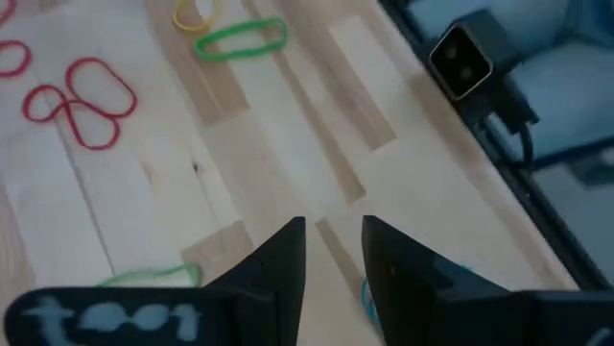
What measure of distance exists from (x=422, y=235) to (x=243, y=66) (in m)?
0.188

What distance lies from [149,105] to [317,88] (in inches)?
5.08

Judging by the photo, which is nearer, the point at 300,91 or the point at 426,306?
the point at 426,306

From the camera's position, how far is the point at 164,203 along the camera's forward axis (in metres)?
0.217

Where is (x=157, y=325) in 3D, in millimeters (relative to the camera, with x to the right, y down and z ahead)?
(-18, 17, 36)

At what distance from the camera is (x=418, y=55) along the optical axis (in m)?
0.258

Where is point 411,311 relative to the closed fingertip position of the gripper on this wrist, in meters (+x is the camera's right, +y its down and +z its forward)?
(0.013, 0.011, -0.041)

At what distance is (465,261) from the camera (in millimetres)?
219

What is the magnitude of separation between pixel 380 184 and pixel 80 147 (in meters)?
0.220

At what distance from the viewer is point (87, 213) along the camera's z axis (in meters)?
0.212

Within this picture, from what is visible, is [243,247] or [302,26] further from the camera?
[302,26]

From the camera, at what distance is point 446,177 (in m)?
0.234

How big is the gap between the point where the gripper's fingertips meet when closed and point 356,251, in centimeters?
11.4

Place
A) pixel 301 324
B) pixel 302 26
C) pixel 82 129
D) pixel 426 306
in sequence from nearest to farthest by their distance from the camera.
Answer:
pixel 426 306
pixel 301 324
pixel 82 129
pixel 302 26

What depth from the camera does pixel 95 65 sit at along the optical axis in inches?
9.46

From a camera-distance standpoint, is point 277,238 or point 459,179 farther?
point 459,179

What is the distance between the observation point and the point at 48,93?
23.2 centimetres

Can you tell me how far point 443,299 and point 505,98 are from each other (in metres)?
0.206

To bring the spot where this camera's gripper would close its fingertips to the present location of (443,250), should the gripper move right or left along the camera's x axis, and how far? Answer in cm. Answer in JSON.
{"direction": "right", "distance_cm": 8.6}

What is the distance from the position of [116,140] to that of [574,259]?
1.136ft

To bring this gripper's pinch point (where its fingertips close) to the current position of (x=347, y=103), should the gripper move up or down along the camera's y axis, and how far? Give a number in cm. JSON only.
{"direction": "up", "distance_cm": 7.6}

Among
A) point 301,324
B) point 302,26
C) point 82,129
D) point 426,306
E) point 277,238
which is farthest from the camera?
point 302,26

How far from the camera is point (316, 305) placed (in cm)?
20.6

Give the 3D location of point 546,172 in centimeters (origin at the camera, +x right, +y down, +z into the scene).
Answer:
(18.6, -0.3, 24.1)

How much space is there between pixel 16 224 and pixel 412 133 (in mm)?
287

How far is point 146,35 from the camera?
0.820 feet

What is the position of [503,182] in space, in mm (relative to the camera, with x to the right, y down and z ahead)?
(149, 5, 237)
